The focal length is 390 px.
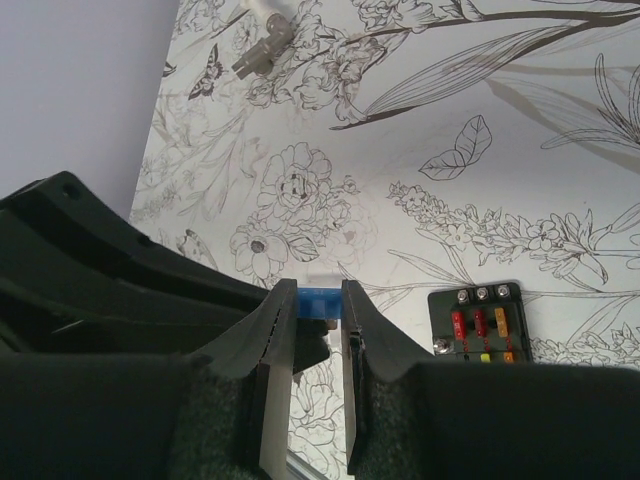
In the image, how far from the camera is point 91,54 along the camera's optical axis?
0.599 metres

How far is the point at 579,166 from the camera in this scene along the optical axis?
0.889ft

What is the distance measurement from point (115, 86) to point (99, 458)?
0.732m

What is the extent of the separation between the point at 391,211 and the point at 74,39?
0.561m

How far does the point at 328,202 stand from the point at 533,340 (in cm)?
22.2

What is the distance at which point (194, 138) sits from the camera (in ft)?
1.868

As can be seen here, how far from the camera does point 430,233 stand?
333 mm

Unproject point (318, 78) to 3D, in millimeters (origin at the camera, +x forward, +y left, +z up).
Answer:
(434, 5, 182)

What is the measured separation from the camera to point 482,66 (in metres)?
0.322

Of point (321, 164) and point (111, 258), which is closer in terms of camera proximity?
point (111, 258)

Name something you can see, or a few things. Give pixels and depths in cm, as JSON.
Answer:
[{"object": "small blue fuse", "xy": [318, 301], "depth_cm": 14.2}]

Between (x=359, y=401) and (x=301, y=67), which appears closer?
(x=359, y=401)

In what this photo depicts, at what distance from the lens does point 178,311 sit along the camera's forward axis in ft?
0.449

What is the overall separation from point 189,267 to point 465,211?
235 mm

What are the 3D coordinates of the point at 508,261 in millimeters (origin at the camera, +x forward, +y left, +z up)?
(292, -138, -14)

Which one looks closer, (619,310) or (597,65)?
(619,310)

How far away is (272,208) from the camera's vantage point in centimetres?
45.3

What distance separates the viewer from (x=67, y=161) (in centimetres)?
61.1
